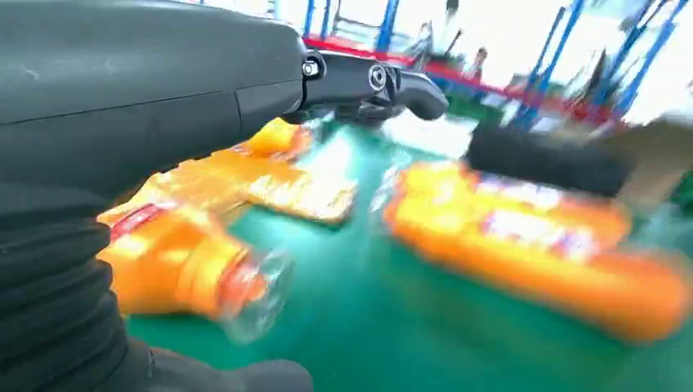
The capped bottle at [184, 261] sits 22.2 cm from the camera.
In this image, the depth of the spot at pixel [149, 300] is roughly 21.9 cm.
The estimated depth of the spot at pixel [435, 280] from the camera is 34.4 cm.
From the viewpoint of this photo, the spot at pixel [154, 287] is 21.6 cm away.
Of the spot at pixel [619, 296] and the spot at pixel [196, 316], the one nearer the lens is the spot at pixel [196, 316].
The estimated depth of the spot at pixel [658, 293] from the camera is 29.2 cm.
Relative to the camera, the spot at pixel [626, 297] sits at a depth of 29.5 cm.
